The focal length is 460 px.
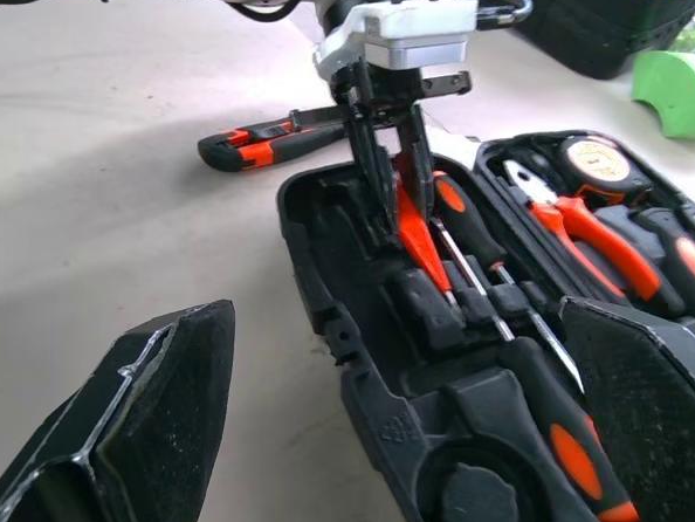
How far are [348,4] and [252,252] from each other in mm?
154

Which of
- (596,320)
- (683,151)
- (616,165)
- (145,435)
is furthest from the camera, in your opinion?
(683,151)

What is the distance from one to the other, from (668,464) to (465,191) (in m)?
0.263

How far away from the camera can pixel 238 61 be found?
0.421 metres

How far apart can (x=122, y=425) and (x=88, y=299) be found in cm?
22.3

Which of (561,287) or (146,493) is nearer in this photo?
(146,493)

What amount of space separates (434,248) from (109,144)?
24.3 centimetres

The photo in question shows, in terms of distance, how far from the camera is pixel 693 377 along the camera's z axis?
0.063 metres

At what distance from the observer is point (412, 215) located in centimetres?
28.3

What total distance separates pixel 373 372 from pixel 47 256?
19.9cm

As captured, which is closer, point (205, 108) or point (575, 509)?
point (575, 509)

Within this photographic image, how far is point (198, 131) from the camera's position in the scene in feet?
1.155

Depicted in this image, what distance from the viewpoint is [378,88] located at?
25.1 centimetres

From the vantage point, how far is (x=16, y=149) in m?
0.317

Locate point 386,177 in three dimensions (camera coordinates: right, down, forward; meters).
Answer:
(0.023, -0.049, 0.270)

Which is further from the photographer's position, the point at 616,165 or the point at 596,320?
the point at 616,165

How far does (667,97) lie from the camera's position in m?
0.429

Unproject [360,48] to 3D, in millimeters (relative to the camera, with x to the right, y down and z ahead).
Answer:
(7, -109, 238)

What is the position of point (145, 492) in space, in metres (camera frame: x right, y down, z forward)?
(-0.027, 0.031, 0.061)

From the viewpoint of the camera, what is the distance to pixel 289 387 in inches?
9.12

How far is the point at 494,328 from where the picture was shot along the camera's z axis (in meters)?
0.250

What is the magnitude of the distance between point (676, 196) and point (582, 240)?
88 millimetres

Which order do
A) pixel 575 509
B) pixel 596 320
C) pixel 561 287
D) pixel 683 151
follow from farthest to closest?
pixel 683 151
pixel 561 287
pixel 575 509
pixel 596 320
